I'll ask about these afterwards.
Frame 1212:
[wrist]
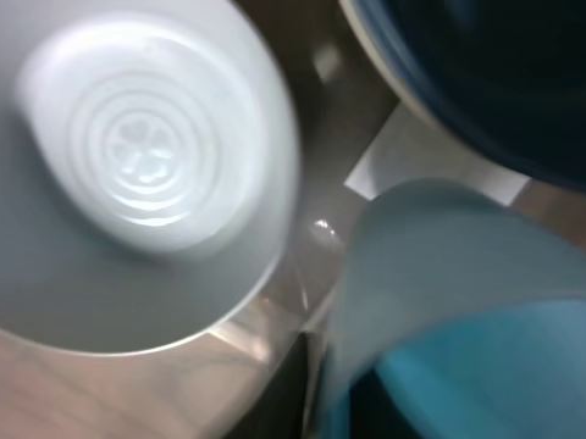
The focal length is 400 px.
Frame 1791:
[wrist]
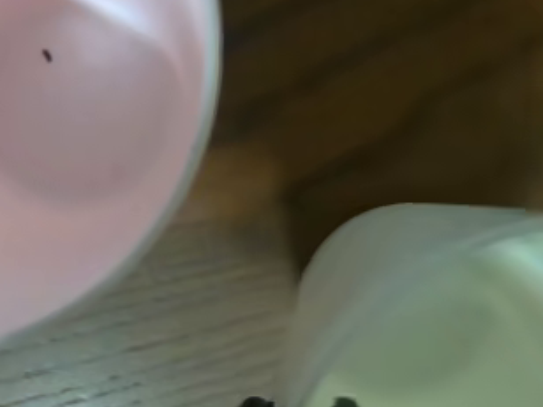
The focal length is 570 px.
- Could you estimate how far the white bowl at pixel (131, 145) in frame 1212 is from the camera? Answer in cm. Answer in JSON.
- {"estimate_cm": 16.1}
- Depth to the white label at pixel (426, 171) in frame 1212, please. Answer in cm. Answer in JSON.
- {"estimate_cm": 18.1}
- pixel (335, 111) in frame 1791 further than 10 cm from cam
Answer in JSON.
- {"estimate": true}
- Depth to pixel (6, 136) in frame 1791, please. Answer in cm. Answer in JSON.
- {"estimate_cm": 14.9}
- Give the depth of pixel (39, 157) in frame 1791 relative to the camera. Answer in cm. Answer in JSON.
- {"estimate_cm": 15.0}
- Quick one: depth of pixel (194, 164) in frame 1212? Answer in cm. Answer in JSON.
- {"estimate_cm": 16.2}
